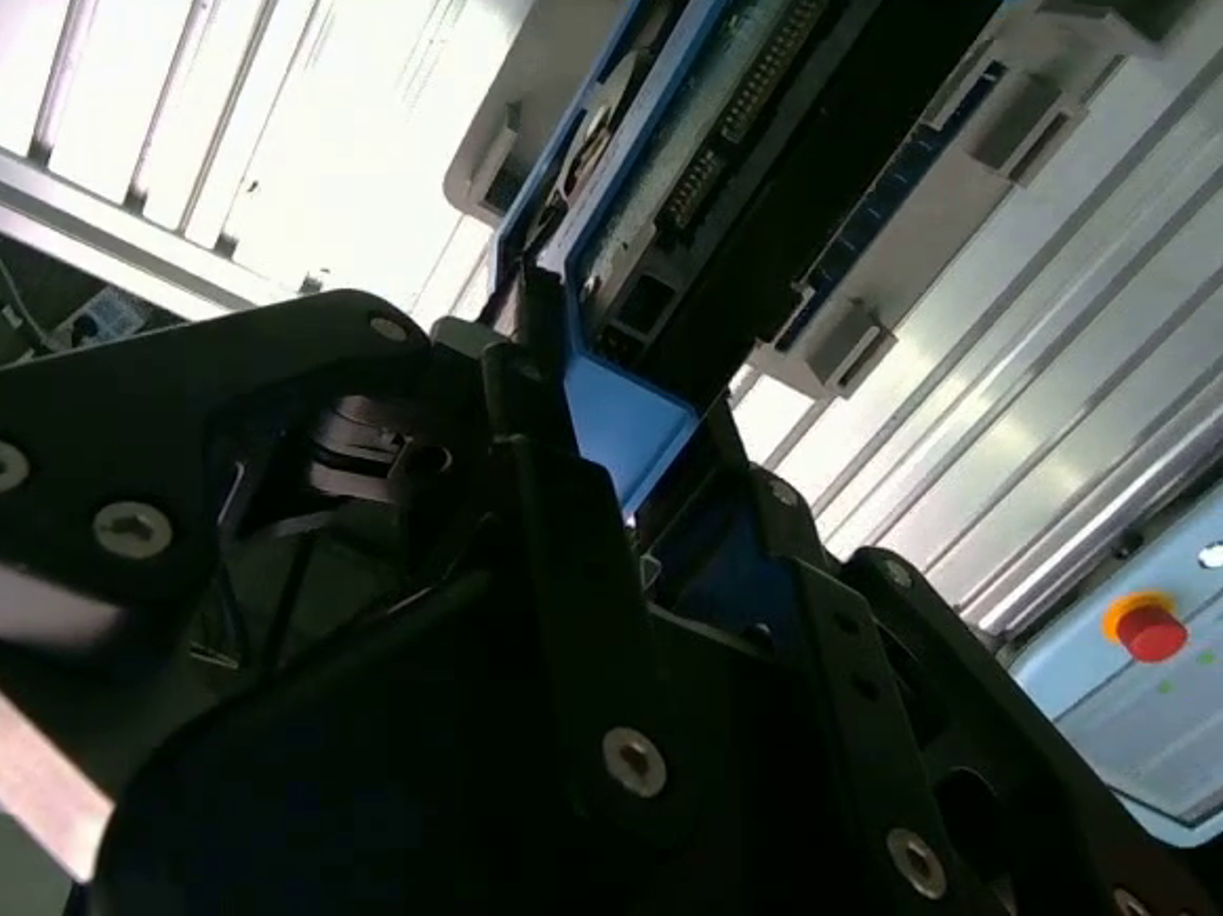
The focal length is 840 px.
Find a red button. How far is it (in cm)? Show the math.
Position in the image: (1152, 632)
Edge pixels: (1130, 653), (1169, 614)
Span in pixels = √((1169 - 1130)² + (653 - 614)²) = 55 px
Physical span ≈ 2.7 cm
Depth = focal length · physical span / span in pixels = 840 · 2.7 / 55 = 41.2 cm
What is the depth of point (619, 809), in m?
0.06
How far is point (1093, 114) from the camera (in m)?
0.34
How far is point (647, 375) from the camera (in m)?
0.12
